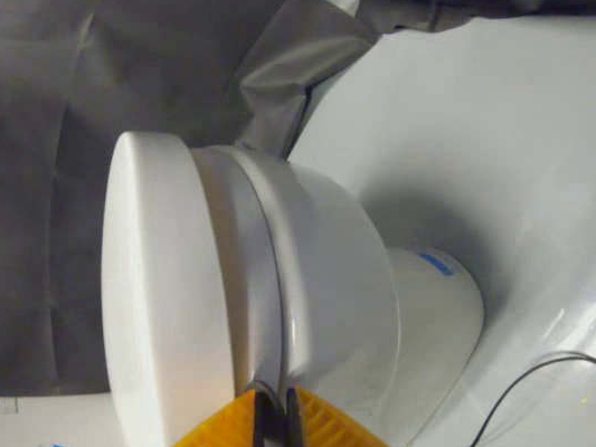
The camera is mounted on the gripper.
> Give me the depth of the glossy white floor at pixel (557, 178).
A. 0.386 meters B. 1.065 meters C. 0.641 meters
A
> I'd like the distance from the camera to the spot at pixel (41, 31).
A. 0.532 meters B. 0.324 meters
A
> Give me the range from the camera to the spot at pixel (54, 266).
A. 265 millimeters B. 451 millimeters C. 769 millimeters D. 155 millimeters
C
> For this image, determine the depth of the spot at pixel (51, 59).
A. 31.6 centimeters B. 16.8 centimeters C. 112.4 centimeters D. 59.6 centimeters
D
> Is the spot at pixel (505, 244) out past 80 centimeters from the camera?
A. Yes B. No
B
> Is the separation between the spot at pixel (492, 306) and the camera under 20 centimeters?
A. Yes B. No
B
